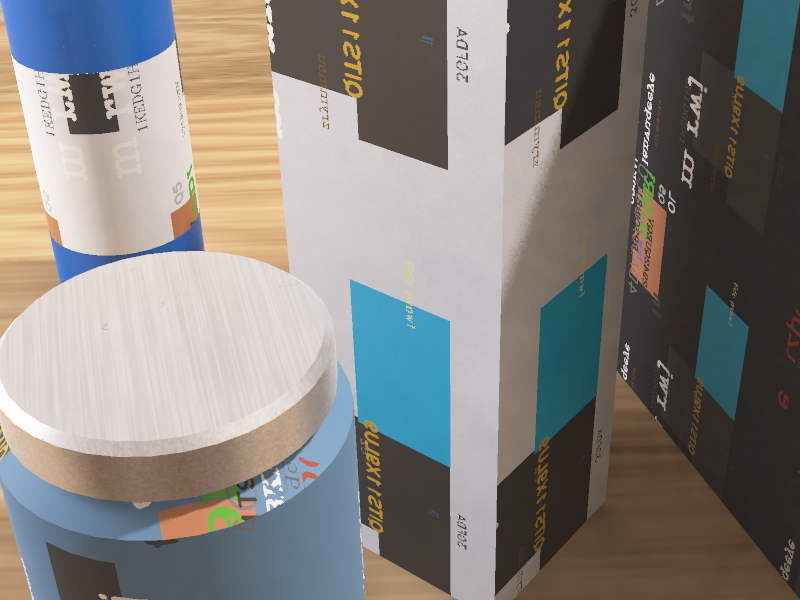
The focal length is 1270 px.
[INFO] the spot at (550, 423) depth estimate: 366 mm
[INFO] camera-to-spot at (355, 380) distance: 370 mm
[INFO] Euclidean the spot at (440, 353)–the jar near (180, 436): 122 mm
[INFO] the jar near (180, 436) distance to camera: 230 mm
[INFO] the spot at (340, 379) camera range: 272 mm
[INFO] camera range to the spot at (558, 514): 395 mm
